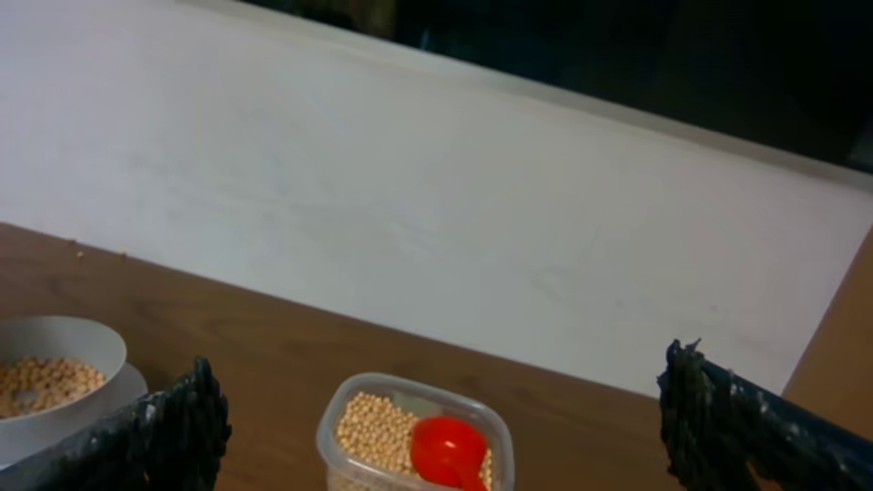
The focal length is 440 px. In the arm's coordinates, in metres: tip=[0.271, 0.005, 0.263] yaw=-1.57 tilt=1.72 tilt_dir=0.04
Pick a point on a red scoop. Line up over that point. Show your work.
Red scoop: at (450, 448)
Where the gripper would land: below the picture
Gap right in the picture: about 0.066 m
Gap up in the picture: about 0.233 m
Picture right, in the arm's axes = (cos(yaw), sin(yaw)) = (cos(-1.57), sin(-1.57)) = (0.001, -1.000)
Picture up, in the arm's axes = (-sin(yaw), cos(yaw)) = (1.000, 0.001)
Move = gap right * picture right + gap up * picture up = 0.066 * (0.001, -1.000) + 0.233 * (1.000, 0.001) = (0.233, -0.066) m
New position = tip + move = (0.271, 0.005) + (0.233, -0.066) = (0.504, -0.061) m
Distance to move = sqrt(0.233^2 + (-0.066)^2) = 0.242 m
Already lined up (within 0.02 m)? 0.242 >= 0.02, so no
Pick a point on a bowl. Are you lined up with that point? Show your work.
Bowl: at (56, 336)
Where the gripper would land: below the picture
Gap right in the picture: about -0.272 m
Gap up in the picture: about 0.239 m
Picture right, in the arm's axes = (cos(yaw), sin(yaw)) = (cos(-1.57), sin(-1.57)) = (0.001, -1.000)
Picture up, in the arm's axes = (-sin(yaw), cos(yaw)) = (1.000, 0.001)
Move = gap right * picture right + gap up * picture up = -0.272 * (0.001, -1.000) + 0.239 * (1.000, 0.001) = (0.239, 0.272) m
New position = tip + move = (0.271, 0.005) + (0.239, 0.272) = (0.510, 0.277) m
Distance to move = sqrt(0.239^2 + 0.272^2) = 0.362 m
Lined up (within 0.02 m)? 0.362 >= 0.02, so no
